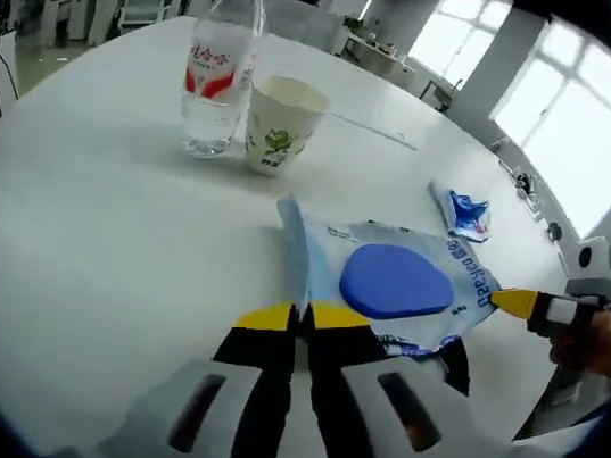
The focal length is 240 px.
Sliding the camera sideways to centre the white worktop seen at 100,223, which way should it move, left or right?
left
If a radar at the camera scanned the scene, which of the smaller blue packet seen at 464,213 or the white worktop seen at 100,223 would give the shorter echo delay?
the white worktop
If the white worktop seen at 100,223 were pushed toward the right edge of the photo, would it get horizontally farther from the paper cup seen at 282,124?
no
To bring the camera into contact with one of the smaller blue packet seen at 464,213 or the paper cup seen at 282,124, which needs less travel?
the paper cup
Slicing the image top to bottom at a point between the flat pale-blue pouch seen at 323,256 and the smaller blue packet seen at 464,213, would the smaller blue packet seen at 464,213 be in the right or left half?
right
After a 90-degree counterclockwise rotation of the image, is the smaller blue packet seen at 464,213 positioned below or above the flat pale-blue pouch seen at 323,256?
above
